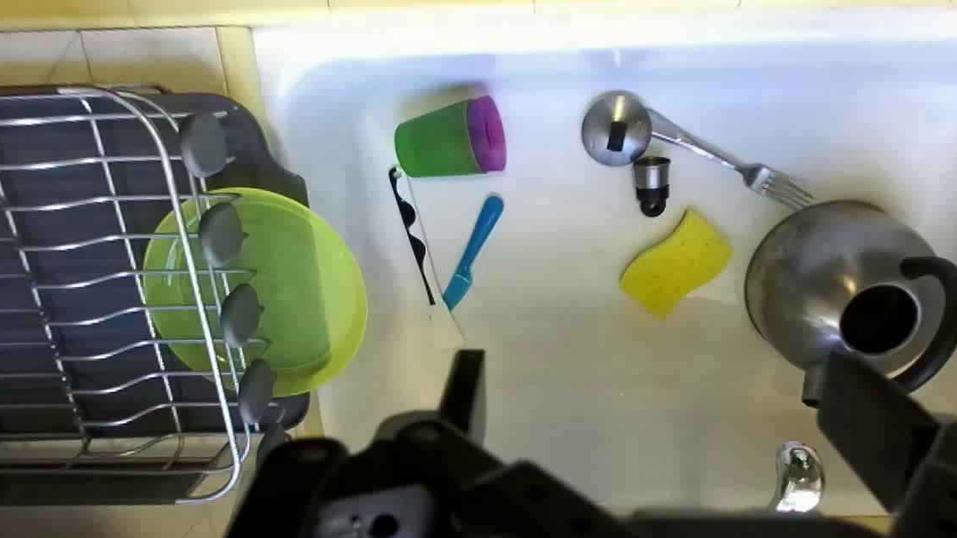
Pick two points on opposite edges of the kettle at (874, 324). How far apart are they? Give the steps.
Actual span ≈ 24.3 cm
Endpoints: (798, 210), (917, 388)
Span in pixels = sqrt((917 - 798)^2 + (388 - 210)^2) = 214 px
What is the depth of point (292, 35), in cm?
55.6
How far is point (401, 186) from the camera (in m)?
0.700
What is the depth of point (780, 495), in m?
0.708
